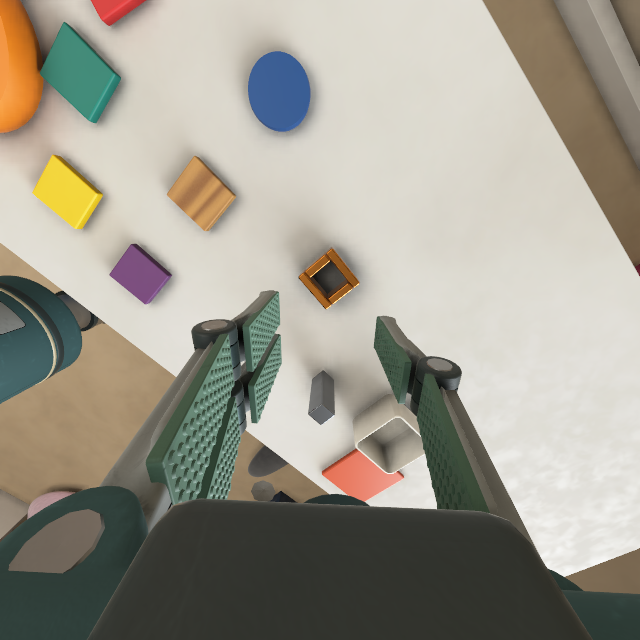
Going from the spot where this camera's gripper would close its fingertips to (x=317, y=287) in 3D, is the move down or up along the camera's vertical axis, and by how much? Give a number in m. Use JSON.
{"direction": "up", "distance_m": 0.054}

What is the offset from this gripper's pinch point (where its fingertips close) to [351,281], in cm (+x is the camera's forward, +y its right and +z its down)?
(12.0, 3.1, -6.0)

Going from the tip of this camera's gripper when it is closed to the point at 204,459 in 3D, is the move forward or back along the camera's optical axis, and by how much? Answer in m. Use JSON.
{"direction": "back", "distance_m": 0.097}

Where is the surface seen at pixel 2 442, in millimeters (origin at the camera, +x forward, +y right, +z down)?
(1736, -2157, 832)

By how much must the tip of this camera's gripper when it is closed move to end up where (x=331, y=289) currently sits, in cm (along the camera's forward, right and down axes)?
(15.1, 1.0, -5.5)

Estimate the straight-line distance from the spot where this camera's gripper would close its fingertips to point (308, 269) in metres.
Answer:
0.140

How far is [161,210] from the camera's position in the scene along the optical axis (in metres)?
0.300

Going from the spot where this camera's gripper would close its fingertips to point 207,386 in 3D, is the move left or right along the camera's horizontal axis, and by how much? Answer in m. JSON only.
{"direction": "left", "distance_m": 0.041}

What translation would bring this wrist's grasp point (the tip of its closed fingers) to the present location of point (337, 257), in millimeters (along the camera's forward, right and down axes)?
(111, 14, -86)

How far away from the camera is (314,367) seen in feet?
1.204

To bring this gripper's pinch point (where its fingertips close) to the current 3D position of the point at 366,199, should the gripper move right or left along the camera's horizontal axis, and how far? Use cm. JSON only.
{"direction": "right", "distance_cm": 4.7}

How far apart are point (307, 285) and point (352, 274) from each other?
53 mm

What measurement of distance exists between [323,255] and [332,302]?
0.183 feet

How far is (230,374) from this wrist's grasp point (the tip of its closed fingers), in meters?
0.077

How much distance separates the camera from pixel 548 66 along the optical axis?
0.948 m

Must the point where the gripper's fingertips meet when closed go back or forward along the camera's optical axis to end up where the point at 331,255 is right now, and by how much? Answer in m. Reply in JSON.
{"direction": "forward", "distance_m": 0.111}

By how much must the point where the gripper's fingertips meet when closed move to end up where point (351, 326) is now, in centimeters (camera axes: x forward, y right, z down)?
(16.8, 3.7, -0.7)

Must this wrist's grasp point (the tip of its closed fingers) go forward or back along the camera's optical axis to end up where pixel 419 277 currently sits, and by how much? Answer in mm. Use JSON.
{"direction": "forward", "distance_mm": 141}

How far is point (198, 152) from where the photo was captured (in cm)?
27.8

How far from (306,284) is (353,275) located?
55mm
